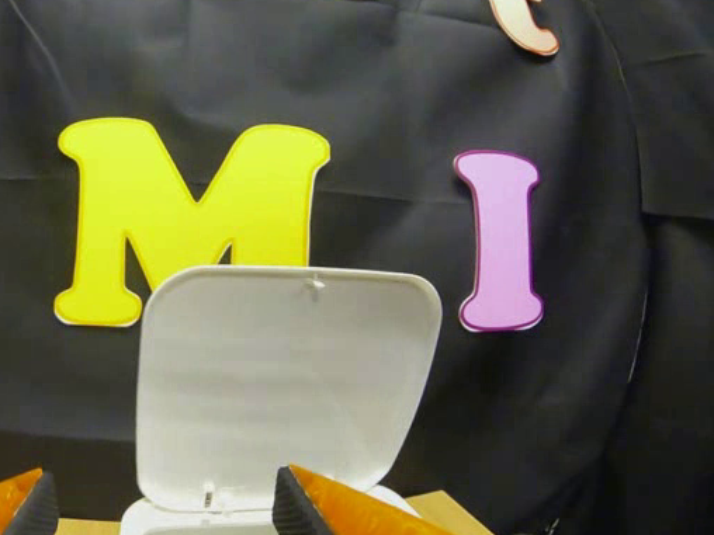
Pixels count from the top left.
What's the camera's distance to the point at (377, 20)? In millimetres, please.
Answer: ~689 mm
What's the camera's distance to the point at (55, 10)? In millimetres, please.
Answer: ~463 mm
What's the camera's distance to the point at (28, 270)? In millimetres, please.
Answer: ~441 mm
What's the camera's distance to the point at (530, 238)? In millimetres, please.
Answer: ~742 mm
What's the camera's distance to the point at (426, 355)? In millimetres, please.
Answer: ~293 mm
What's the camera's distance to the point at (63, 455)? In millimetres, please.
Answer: ~457 mm
